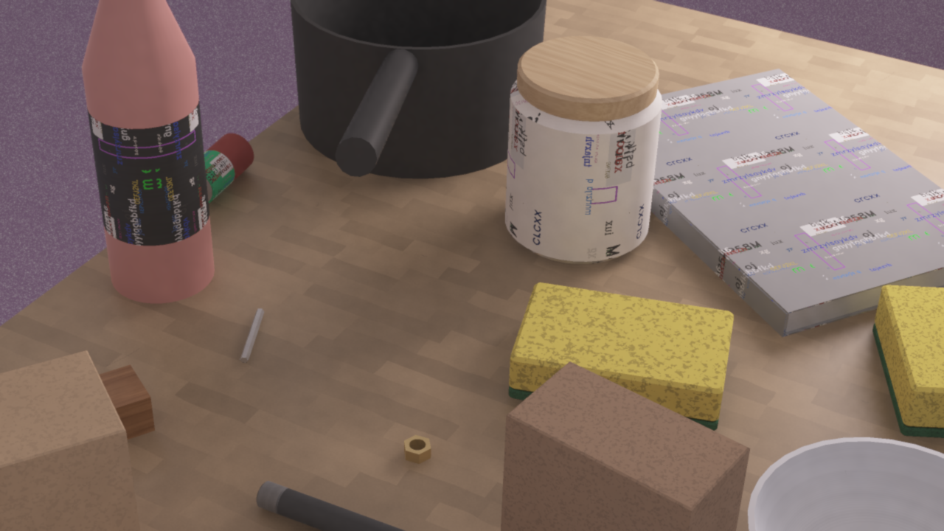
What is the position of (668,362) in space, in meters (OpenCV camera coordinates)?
(0.103, 0.051, 0.781)

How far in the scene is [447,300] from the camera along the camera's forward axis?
0.868m

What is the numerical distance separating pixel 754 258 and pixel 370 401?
0.249 metres

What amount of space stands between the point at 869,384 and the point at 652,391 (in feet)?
0.428

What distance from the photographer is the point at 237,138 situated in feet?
3.165

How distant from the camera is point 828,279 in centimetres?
86.5

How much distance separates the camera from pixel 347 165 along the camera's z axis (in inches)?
30.60

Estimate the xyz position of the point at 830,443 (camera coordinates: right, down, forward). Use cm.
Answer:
(17.4, 8.6, 72.6)

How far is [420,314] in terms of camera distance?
33.72 inches

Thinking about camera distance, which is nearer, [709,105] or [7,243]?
[709,105]

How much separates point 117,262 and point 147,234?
3.3cm

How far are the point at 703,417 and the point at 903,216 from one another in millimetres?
235

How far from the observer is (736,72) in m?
1.111

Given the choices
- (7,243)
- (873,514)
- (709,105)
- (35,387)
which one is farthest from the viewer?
(7,243)

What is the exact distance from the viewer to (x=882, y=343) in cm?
82.8

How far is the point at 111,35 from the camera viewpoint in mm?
774

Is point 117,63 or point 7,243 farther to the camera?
point 7,243

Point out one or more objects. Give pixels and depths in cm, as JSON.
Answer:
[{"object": "book", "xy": [793, 201], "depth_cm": 93.3}]
